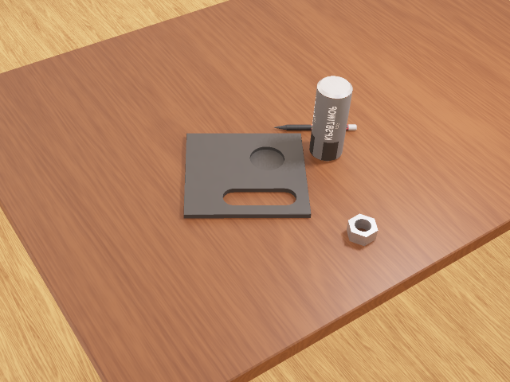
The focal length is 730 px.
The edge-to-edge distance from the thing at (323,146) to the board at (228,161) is 1.1 centimeters.
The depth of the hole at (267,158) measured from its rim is 0.6 centimeters.
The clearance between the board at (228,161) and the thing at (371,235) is 5.5 centimeters.
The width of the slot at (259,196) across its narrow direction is 3.5 centimeters.
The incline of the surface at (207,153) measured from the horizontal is 0 degrees.
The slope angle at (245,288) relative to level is 0 degrees.
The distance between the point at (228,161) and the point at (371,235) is 25.8 centimeters.
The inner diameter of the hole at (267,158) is 5.4 centimeters.
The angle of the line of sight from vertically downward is 44 degrees.
